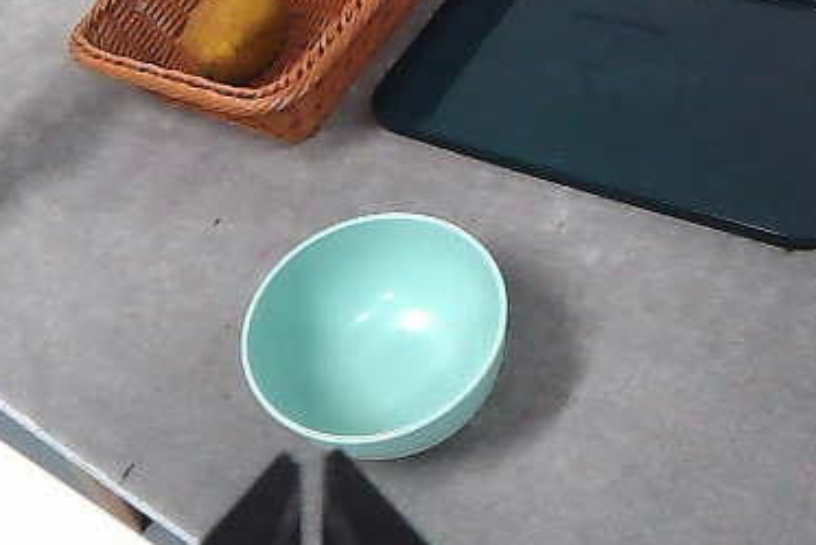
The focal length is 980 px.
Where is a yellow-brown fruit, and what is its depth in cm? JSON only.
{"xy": [235, 31], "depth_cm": 59.4}
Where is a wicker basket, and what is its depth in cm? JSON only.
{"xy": [160, 27], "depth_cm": 67.0}
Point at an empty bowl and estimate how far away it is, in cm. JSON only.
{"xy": [377, 335], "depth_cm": 48.0}
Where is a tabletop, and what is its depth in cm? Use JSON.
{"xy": [727, 384], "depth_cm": 42.1}
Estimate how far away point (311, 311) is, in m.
0.477
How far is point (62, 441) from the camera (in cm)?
51.3
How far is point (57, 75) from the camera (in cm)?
71.7
